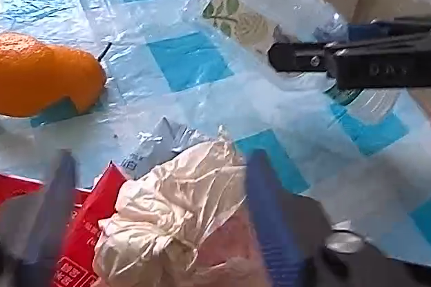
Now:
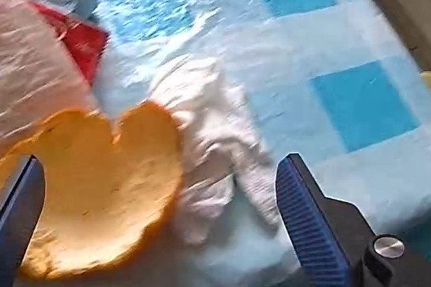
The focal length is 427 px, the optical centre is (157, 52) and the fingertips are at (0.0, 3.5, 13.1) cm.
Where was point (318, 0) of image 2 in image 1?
[395, 133]
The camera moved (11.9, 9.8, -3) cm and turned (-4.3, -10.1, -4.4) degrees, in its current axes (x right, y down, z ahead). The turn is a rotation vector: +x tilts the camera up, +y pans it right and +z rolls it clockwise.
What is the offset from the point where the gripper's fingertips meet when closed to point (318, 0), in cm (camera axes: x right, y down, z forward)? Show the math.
In image 1: (395, 133)
Lens distortion: too large to triangulate
Depth ≈ 30.7 cm
Right of the camera ≈ 12.2 cm
Down from the camera ≈ -4.0 cm
Offset = (right, down, depth) - fingertips = (12.2, -4.0, 30.7) - (0.0, 3.5, 13.1) = (12.2, -7.5, 17.6) cm
Would closing now pinch that exact spot? no
